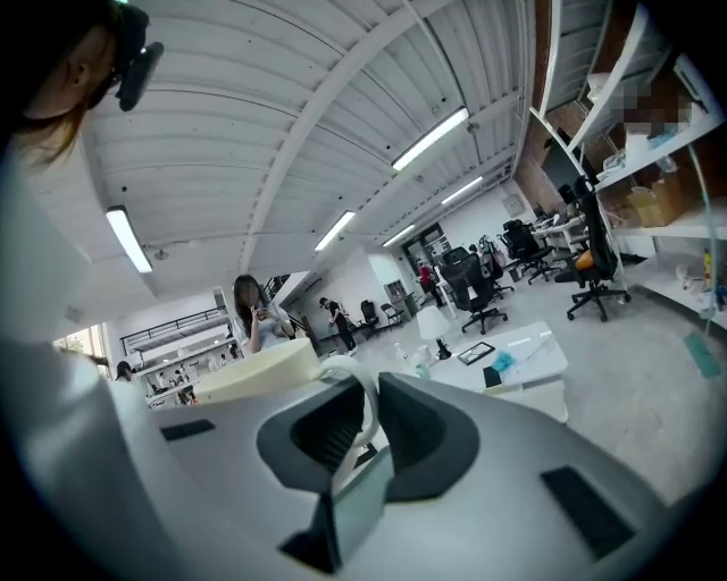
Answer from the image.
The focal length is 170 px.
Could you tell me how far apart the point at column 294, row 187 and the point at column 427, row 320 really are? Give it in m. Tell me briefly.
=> roughly 2.50 m
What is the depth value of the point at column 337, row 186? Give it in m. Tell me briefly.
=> Depth: 2.60 m.
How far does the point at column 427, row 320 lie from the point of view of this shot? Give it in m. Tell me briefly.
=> Around 1.09 m.
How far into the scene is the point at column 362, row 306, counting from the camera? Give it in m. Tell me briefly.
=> Around 5.38 m.
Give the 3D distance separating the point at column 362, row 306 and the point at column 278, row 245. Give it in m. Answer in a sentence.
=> The distance is about 3.05 m.
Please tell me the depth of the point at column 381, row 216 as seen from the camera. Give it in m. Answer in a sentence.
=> That's 4.44 m.
